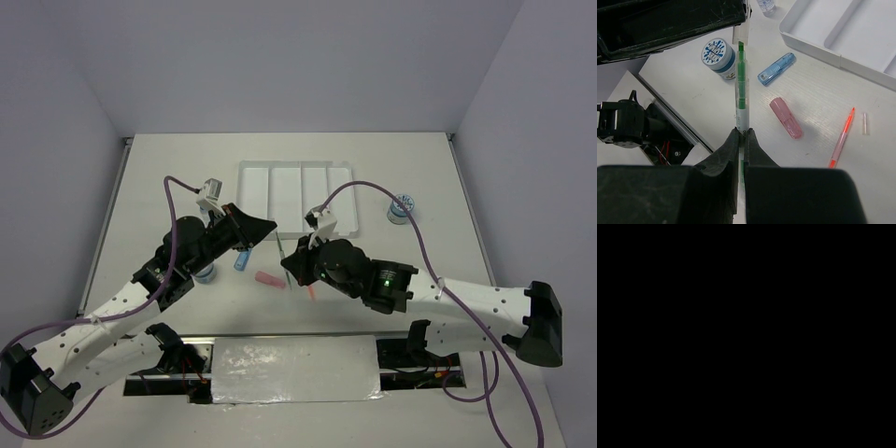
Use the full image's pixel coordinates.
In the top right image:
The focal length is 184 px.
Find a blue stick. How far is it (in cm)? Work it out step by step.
Location: (776, 68)
Edges: (760, 81), (794, 55)
Size in the image = √((794 − 760)² + (81 − 55)²) = 43 px
True size ≈ 8.4 cm
Depth = focal length × true size ÷ size in the image = 184 × 8.4 ÷ 43 = 35.9 cm
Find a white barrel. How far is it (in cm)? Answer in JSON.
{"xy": [743, 118], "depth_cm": 13.4}
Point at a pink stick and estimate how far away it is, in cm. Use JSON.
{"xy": [786, 118], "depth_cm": 33.3}
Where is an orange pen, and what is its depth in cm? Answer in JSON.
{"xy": [842, 138], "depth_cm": 29.4}
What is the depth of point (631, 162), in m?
0.489
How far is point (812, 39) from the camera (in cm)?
35.9
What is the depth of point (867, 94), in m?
0.298
